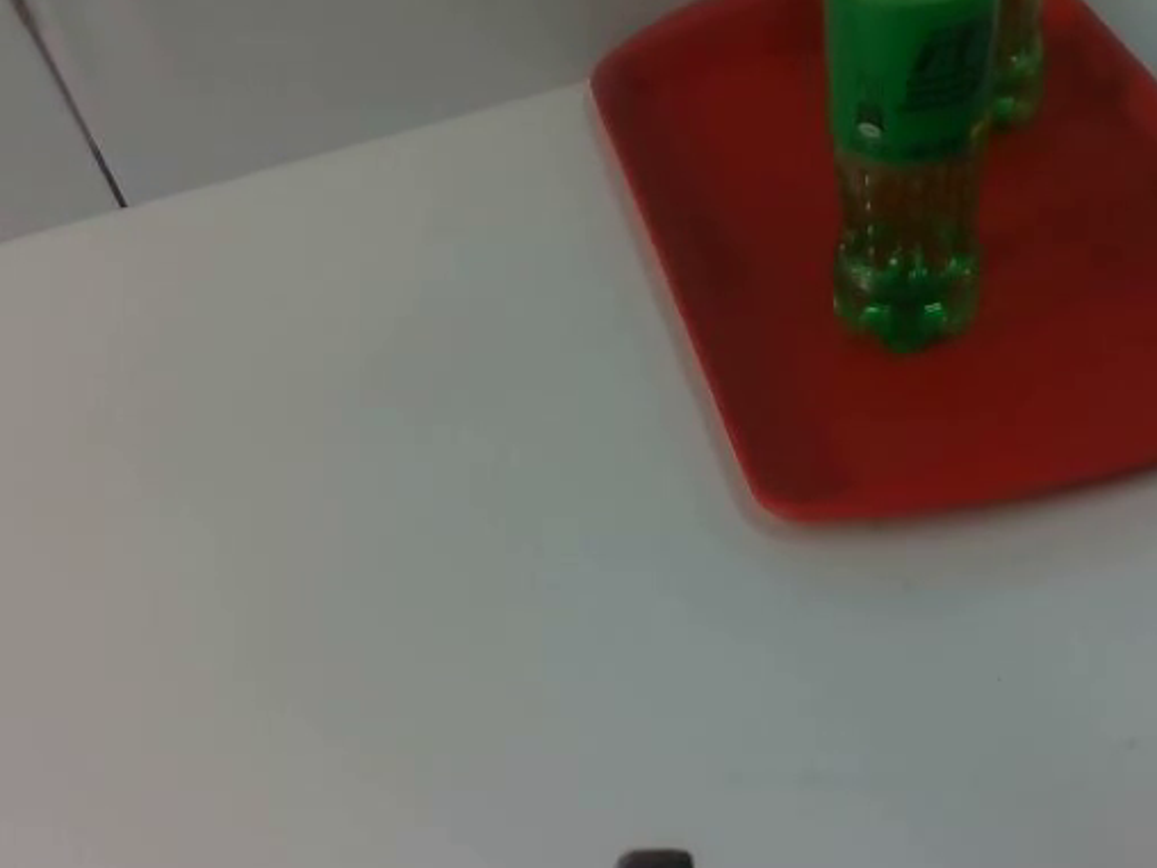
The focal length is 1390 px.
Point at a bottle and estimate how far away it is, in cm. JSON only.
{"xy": [909, 51], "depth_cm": 47.4}
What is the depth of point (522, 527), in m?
0.545
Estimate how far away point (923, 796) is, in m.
0.454
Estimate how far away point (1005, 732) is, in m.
0.467
